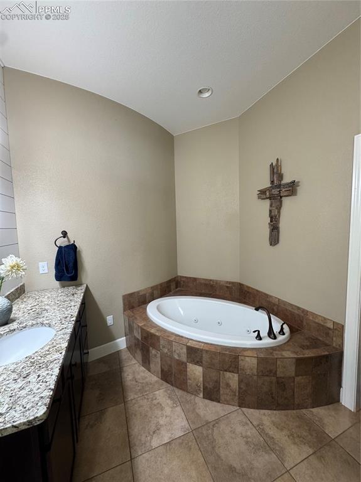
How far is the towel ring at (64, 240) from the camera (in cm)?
191.7
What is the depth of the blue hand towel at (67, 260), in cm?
186.4
